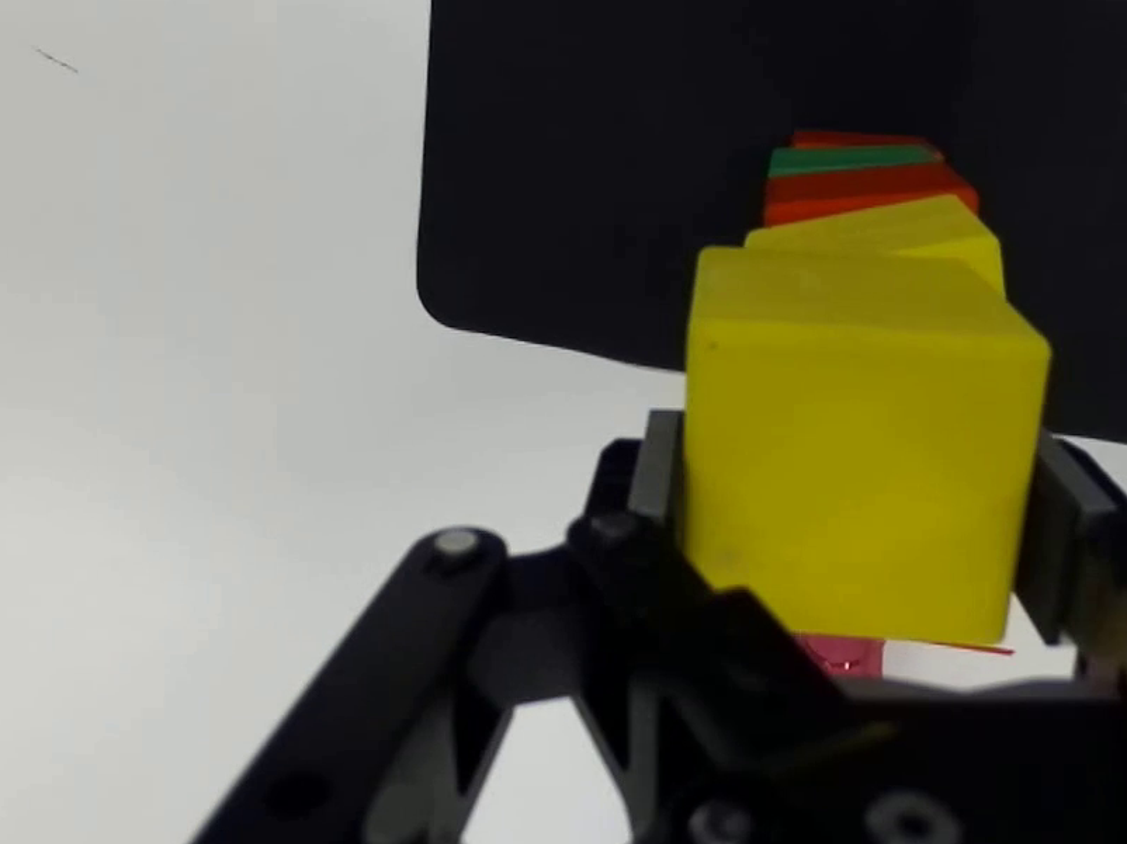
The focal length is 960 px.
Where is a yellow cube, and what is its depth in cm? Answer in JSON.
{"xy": [867, 360], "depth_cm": 14.1}
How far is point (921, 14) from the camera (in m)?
0.352
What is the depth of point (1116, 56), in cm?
34.8
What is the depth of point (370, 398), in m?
0.438
